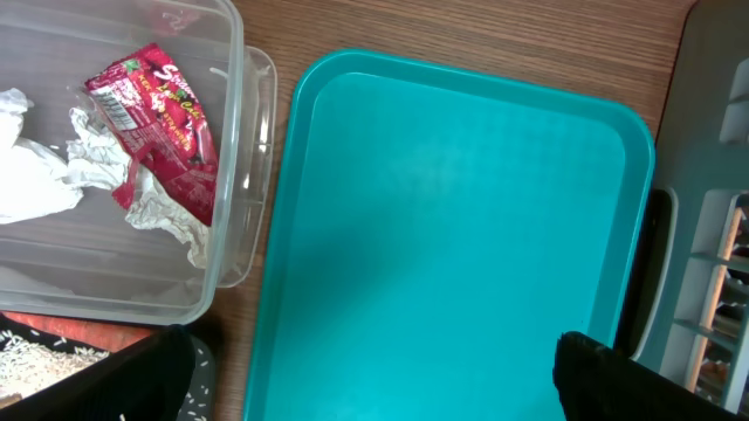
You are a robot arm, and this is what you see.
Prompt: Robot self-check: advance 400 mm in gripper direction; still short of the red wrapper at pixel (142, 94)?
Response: No.

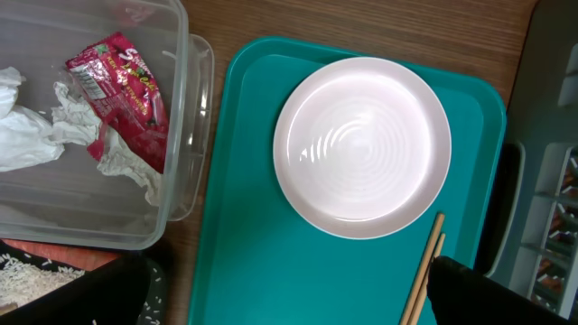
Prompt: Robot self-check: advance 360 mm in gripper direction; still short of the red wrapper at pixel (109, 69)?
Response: No.

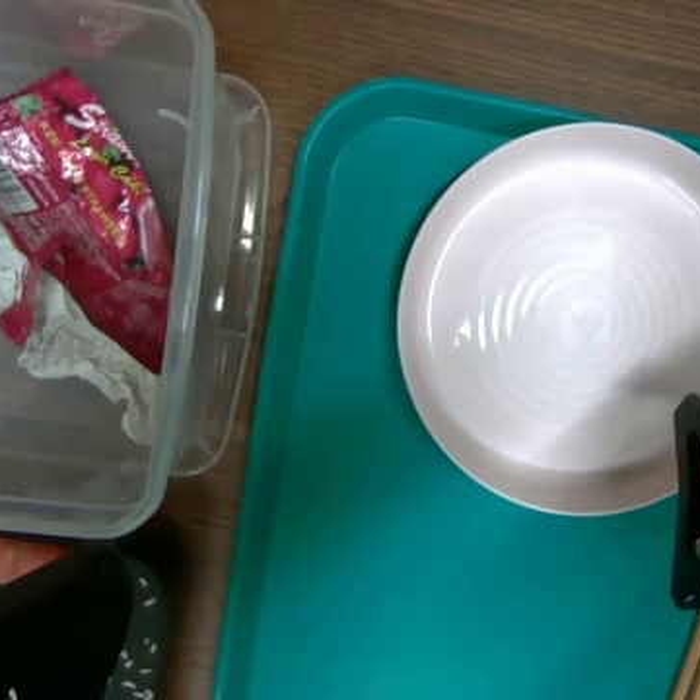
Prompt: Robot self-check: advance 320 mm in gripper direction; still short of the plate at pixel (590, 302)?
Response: No.

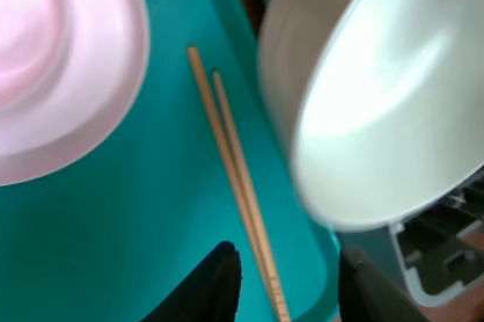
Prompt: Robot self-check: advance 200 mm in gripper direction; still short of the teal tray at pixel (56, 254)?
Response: No.

